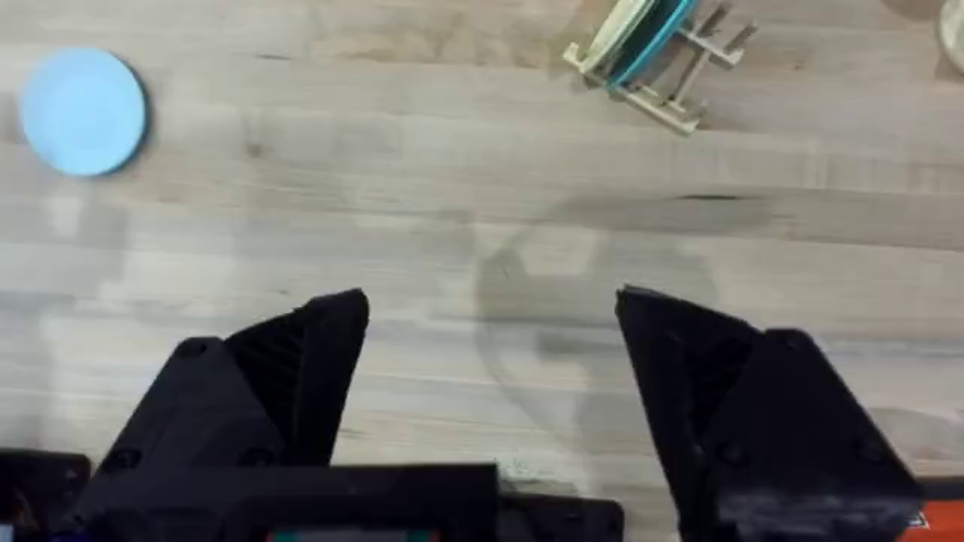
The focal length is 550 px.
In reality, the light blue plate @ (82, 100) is 12cm wide.
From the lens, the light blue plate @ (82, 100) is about 50cm away.
